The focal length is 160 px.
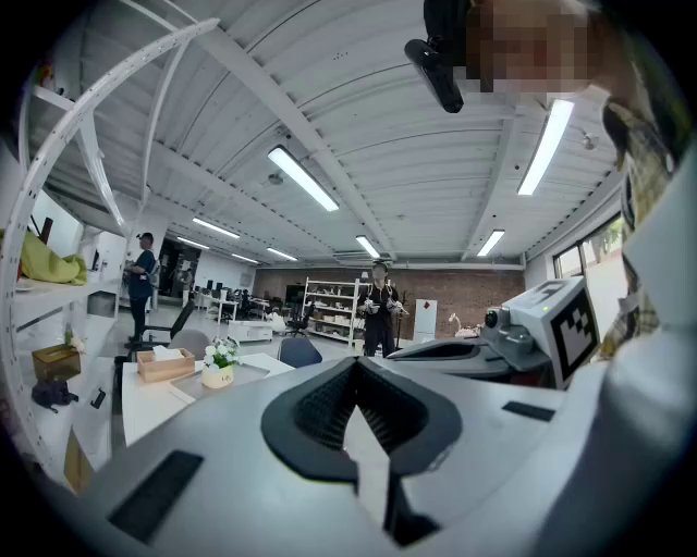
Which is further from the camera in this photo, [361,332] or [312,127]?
[361,332]

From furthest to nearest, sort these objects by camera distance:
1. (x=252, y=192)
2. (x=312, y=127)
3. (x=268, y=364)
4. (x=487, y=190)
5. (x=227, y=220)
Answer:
1. (x=227, y=220)
2. (x=252, y=192)
3. (x=487, y=190)
4. (x=312, y=127)
5. (x=268, y=364)

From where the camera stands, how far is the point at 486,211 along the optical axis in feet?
6.831

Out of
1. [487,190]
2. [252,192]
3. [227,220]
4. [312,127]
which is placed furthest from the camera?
[227,220]

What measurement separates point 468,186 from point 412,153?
1062 millimetres

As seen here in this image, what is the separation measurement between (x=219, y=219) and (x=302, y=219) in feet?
7.872

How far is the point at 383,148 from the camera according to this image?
1.655 m

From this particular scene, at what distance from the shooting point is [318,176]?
7.329ft

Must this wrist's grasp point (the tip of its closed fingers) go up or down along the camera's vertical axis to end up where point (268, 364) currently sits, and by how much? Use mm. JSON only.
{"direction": "down", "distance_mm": 466}

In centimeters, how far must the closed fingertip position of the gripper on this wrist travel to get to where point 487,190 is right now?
298.7

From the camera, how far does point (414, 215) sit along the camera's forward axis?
2.982 metres

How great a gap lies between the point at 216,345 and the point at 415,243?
4.394m

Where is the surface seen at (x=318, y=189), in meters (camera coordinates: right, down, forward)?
(-0.428, -1.158, 1.997)

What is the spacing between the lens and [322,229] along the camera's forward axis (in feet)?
13.002

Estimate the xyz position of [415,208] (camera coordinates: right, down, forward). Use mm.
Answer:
(1166, -1258, 2744)

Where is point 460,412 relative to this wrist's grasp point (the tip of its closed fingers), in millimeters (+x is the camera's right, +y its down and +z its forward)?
(35, 0, -63)

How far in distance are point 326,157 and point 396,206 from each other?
155.6 cm

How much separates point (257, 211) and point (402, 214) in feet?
9.687

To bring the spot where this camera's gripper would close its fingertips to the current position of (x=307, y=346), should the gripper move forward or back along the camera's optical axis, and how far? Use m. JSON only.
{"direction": "forward", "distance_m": 1.366}

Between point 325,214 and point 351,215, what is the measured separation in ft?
1.822

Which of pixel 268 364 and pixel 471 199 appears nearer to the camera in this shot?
pixel 268 364

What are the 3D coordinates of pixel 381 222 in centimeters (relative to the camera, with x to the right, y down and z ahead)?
(65.7, -118.4, 339.6)

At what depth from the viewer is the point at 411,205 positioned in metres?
2.674

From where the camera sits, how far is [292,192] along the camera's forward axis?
8.580ft

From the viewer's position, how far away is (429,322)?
13.196 ft

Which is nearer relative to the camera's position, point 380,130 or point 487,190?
point 380,130

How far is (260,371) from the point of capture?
69.8 centimetres
